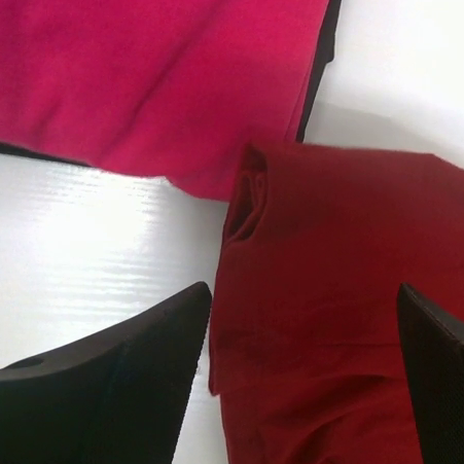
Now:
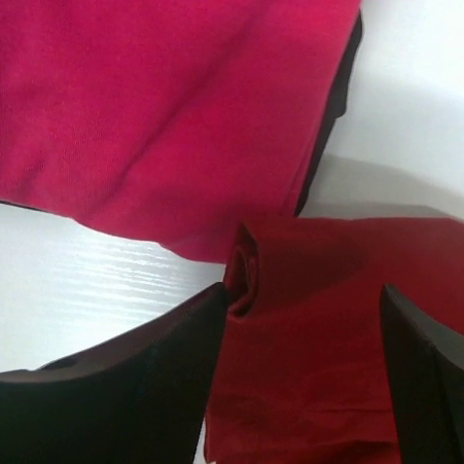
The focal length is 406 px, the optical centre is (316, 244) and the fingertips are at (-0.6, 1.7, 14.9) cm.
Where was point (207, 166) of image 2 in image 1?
[213, 100]
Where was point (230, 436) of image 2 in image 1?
[234, 370]
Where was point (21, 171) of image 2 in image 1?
[38, 112]
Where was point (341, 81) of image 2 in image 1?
[328, 29]
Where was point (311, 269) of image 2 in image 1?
[312, 194]
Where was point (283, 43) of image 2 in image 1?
out of view
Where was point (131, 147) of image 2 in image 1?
[142, 83]
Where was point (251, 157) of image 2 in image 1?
[253, 91]
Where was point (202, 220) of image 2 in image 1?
[208, 155]
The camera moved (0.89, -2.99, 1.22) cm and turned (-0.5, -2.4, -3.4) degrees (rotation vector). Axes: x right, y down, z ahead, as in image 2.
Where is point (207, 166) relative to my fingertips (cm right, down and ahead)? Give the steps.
Same point in image 1: (213, 100)
Lens distortion: small
Corrected for the turn = (213, 100) rotated by (0.5, 2.4, 3.4) degrees = (239, 92)
Shift in y = 92 - 166 = -74 px
Pixels from centre = 92 - 244 = -152 px
Depth = (focal length × move down - pixels from centre × move ahead) / shift = (406 × (-2.99) - (-152) × 1.22) / (-74) = (-1213.94 - (-185.44)) / (-74) = -1028.5 / (-74) = 13.9 cm
Right of the camera = (x - centre x) × depth / focal length = (207 - 316) × 13.9 / 406 = -3.7 cm
Down from the camera = (y - centre y) × depth / focal length = (166 - 244) × 13.9 / 406 = -2.7 cm
Offset = (right, down, depth) - fingertips = (-3.7, -2.7, 13.9) - (-0.6, 1.7, 14.9) = (-3.1, -4.4, -1.0) cm
If I closed now, would that point be between the fingertips? no
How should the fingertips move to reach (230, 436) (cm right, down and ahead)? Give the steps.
Same point in image 1: (234, 370)
Lens distortion: small
Corrected for the turn = (234, 370) rotated by (0.5, 2.4, 3.4) degrees = (245, 361)
Shift in y = 361 - 436 = -75 px
Pixels from centre = 361 - 244 = 117 px
Depth = (focal length × move down - pixels from centre × move ahead) / shift = (406 × (-2.99) - 117 × 1.22) / (-75) = (-1213.94 - 142.74) / (-75) = -1356.68 / (-75) = 18.1 cm
Right of the camera = (x - centre x) × depth / focal length = (230 - 316) × 18.1 / 406 = -3.8 cm
Down from the camera = (y - centre y) × depth / focal length = (436 - 244) × 18.1 / 406 = 8.6 cm
Offset = (right, down, depth) - fingertips = (-3.8, 8.6, 18.1) - (-0.6, 1.7, 14.9) = (-3.2, 6.9, 3.2) cm
If I closed now, would that point be between the fingertips? no
